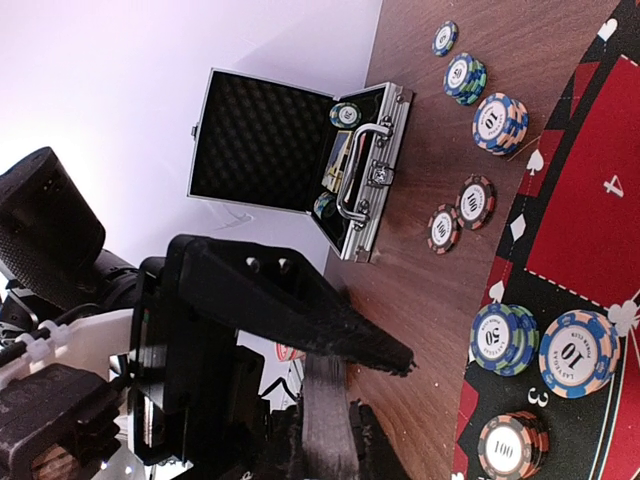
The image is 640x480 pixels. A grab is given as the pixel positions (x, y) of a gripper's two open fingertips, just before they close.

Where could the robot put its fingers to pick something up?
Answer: [[504, 392], [509, 284]]

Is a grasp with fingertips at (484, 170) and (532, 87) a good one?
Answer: Yes

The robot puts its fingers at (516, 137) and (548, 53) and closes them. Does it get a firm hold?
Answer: No

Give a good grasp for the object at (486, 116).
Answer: [[486, 165], [520, 86]]

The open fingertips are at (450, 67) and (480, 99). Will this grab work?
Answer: Yes

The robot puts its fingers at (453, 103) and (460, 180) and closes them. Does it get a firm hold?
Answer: No

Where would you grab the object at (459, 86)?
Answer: [[452, 110], [480, 47]]

